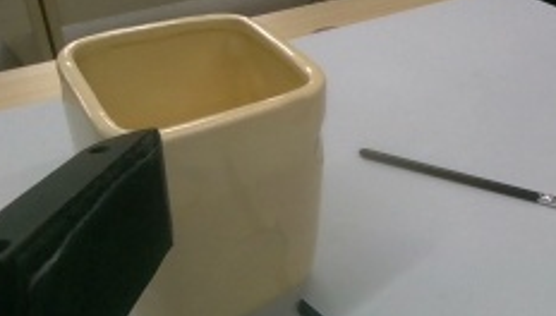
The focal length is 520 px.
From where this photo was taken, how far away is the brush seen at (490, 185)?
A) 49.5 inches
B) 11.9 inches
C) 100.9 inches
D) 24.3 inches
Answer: B)
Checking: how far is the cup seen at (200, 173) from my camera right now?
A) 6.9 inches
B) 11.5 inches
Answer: A)
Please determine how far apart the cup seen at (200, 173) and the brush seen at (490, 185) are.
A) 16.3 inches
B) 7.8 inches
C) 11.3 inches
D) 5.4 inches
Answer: B)
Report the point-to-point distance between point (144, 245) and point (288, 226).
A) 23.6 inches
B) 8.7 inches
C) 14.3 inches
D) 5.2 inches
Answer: D)
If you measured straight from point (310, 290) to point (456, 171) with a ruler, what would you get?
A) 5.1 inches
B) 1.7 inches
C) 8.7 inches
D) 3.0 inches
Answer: A)
